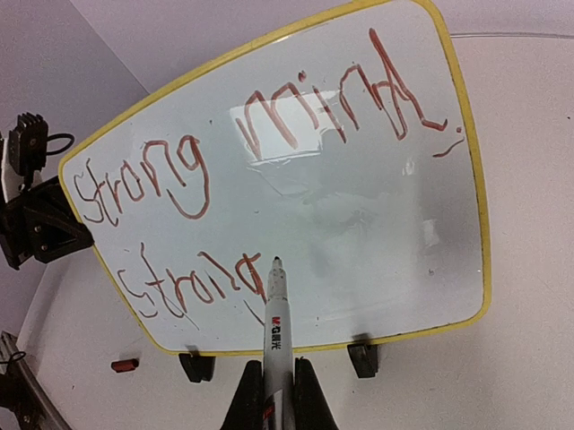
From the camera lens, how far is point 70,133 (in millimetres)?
634

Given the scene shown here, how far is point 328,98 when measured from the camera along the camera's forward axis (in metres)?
0.147

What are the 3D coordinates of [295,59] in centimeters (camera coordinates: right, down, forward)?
(0.7, -7.9, 14.2)

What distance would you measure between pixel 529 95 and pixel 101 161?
445mm

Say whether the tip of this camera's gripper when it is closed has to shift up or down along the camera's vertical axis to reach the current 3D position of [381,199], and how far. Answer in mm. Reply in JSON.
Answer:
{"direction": "up", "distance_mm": 61}

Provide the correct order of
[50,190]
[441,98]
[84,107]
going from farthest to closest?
1. [84,107]
2. [50,190]
3. [441,98]

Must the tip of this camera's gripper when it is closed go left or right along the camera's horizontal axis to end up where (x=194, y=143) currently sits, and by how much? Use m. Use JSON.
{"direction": "left", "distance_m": 0.054}

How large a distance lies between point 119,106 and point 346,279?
834 mm

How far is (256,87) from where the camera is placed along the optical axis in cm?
15.3

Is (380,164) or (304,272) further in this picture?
(304,272)

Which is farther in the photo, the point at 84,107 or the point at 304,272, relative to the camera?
the point at 84,107

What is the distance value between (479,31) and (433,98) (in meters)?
0.435

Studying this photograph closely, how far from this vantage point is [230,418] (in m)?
0.064

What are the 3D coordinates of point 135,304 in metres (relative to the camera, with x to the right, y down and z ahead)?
(-0.132, 0.080, 0.254)

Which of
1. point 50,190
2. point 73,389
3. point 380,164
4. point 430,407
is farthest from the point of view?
point 73,389

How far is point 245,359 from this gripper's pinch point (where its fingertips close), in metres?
0.188

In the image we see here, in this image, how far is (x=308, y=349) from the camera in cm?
21.8

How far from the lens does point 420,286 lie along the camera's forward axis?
178mm

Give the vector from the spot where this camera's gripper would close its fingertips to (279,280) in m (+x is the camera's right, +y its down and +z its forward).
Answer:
(-0.003, -0.022, 0.045)

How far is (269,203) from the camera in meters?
0.181

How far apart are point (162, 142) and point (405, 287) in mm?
178

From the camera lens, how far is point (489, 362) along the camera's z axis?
0.173m

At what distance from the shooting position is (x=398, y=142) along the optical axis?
0.148m

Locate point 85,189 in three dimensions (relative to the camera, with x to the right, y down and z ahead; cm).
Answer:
(-15.8, -2.2, 21.6)

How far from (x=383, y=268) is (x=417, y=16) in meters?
0.143

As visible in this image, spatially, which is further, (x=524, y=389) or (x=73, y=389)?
(x=73, y=389)

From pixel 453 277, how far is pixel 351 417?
0.425 ft
